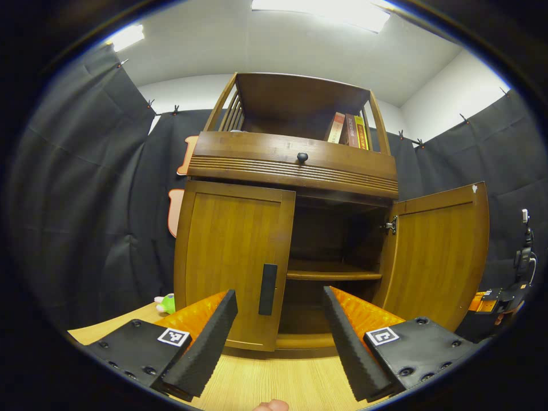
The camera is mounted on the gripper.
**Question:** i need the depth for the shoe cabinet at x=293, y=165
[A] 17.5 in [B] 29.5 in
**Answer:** [A] 17.5 in

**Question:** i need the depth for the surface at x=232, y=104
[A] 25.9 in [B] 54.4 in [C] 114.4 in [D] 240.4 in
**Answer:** [A] 25.9 in

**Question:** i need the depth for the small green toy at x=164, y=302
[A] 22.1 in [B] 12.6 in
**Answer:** [A] 22.1 in

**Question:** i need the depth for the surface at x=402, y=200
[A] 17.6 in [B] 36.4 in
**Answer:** [B] 36.4 in

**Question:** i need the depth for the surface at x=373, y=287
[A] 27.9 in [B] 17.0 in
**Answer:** [B] 17.0 in

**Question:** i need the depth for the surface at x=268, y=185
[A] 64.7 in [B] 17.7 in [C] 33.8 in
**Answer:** [B] 17.7 in

